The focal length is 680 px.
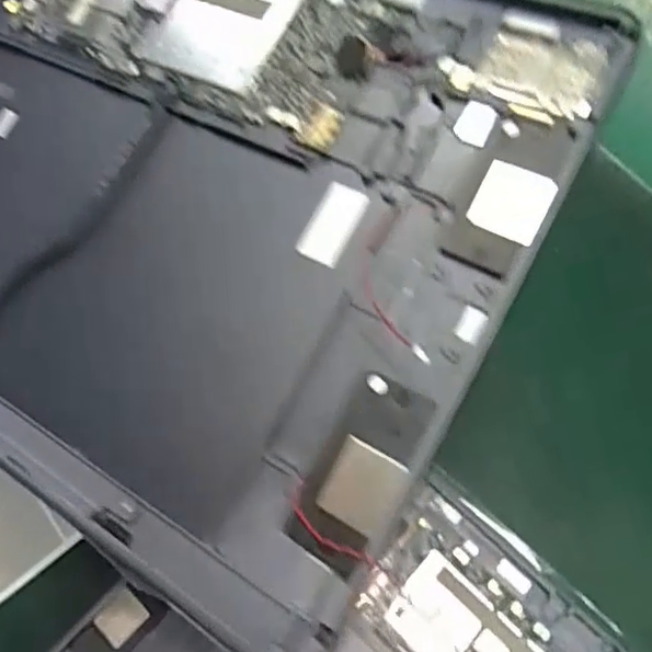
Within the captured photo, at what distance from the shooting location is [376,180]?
17.0cm

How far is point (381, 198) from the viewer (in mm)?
169

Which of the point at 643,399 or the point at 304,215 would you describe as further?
the point at 643,399

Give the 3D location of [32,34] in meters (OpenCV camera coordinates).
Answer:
(-0.096, -0.096, 0.215)

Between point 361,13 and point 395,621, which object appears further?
point 395,621

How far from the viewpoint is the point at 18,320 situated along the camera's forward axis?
0.632ft

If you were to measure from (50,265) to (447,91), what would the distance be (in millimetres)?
122

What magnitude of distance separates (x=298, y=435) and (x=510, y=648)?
162 millimetres

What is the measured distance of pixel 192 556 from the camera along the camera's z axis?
0.515 feet

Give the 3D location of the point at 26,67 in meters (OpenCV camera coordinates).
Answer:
(-0.096, -0.084, 0.214)

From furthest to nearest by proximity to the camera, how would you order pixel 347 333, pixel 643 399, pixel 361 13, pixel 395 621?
1. pixel 643 399
2. pixel 395 621
3. pixel 361 13
4. pixel 347 333

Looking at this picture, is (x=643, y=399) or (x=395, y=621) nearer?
(x=395, y=621)

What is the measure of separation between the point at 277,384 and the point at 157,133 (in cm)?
8.6

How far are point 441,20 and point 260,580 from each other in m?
0.144

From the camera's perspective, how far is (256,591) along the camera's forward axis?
151mm

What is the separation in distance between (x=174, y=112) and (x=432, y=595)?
0.201 meters

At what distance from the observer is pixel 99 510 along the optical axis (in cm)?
16.4

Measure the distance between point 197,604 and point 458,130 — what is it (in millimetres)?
124

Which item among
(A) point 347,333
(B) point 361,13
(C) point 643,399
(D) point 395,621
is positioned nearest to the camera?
(A) point 347,333

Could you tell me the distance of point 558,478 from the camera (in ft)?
1.233

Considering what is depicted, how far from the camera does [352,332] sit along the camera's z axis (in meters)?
0.162

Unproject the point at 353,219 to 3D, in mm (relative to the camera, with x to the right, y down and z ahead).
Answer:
(7, -28, 170)

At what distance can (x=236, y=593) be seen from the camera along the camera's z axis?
15.2 cm
